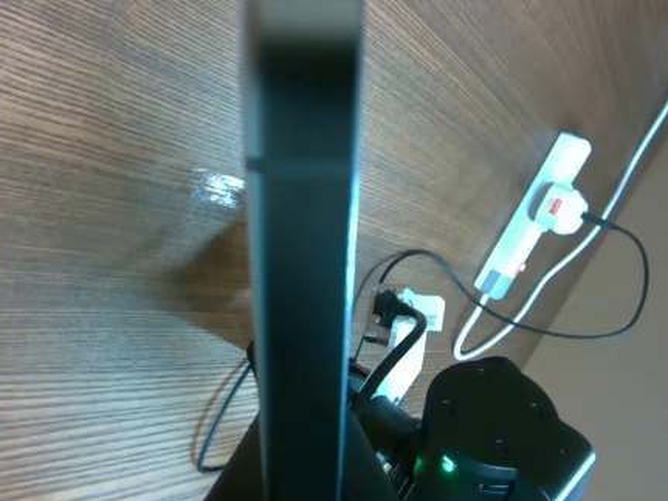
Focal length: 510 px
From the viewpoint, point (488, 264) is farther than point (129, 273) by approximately 33.1 cm.
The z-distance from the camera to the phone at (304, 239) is 4.8 cm.
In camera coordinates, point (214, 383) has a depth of 37.2 cm.
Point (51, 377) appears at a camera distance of 27.3 cm.
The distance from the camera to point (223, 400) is 38.9 cm.
